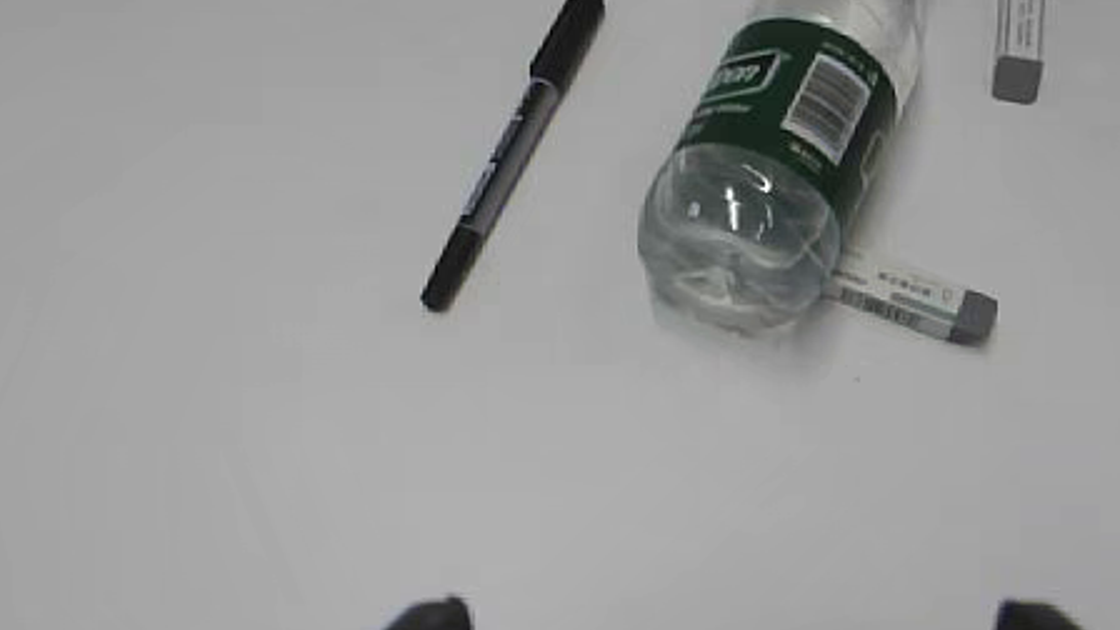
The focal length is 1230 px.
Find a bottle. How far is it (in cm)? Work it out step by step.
Pixel: (753, 203)
Opposite edges: (719, 68), (886, 141)
Size in pixels = sqrt((886 - 719)^2 + (141 - 68)^2) = 182 px
True size ≈ 5.5 cm
Depth = focal length * true size / size in pixels = 1230 * 5.5 / 182 = 37.2 cm
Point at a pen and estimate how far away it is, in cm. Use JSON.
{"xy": [553, 68], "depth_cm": 42.1}
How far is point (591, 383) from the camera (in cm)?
37.2
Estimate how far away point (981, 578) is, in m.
0.346
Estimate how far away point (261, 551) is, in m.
0.345
